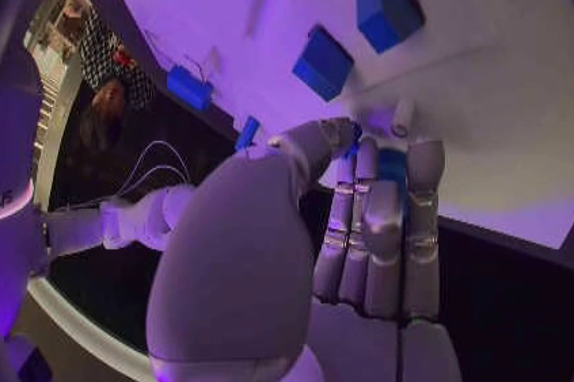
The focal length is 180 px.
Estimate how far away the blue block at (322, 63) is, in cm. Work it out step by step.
Real size ≈ 2.1 cm
Edge pixels: (305, 48), (344, 82)
Apparent size = √((344 - 305)² + (82 - 48)²) = 52 px
Depth = focal length × real size / apparent size = 180 × 2.1 / 52 = 7.3 cm
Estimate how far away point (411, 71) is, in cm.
6.5
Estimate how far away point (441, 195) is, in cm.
13.5
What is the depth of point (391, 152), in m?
0.128
